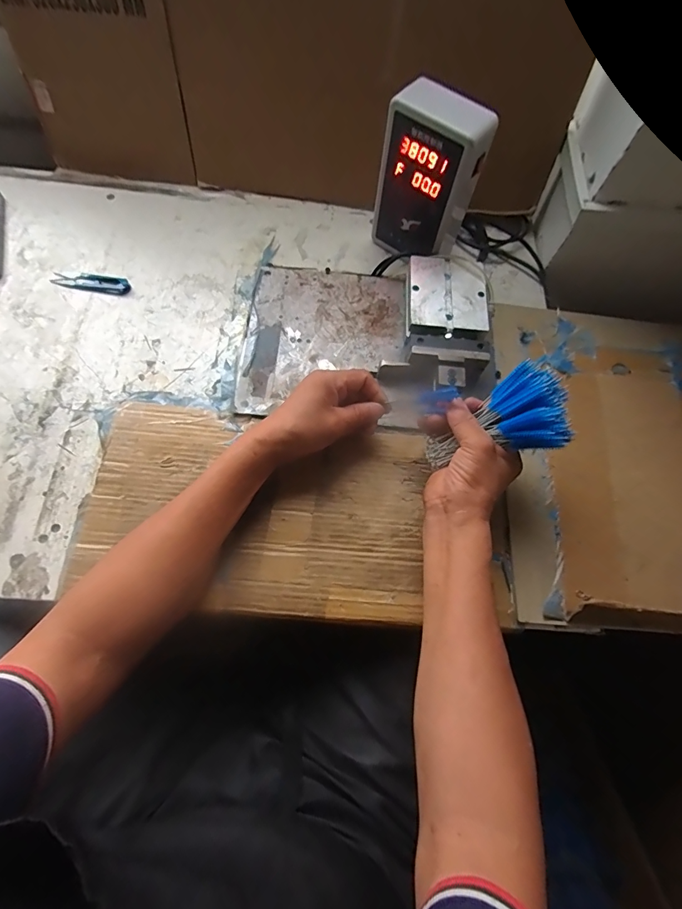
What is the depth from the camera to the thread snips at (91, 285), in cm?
52.7
